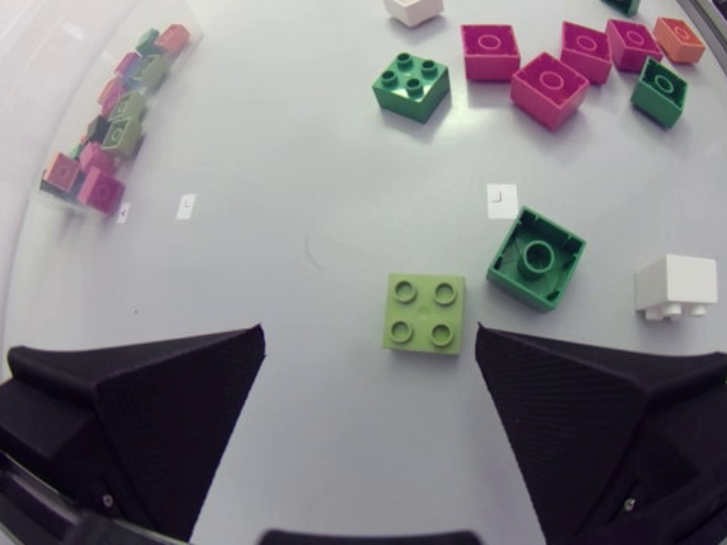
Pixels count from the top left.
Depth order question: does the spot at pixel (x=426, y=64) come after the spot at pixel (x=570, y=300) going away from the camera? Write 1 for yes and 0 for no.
1
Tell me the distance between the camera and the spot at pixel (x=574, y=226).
0.141 metres.
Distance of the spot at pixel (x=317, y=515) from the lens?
0.144 metres.
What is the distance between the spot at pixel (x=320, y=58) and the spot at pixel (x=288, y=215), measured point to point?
0.125 metres.
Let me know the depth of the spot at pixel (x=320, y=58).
0.211 metres.
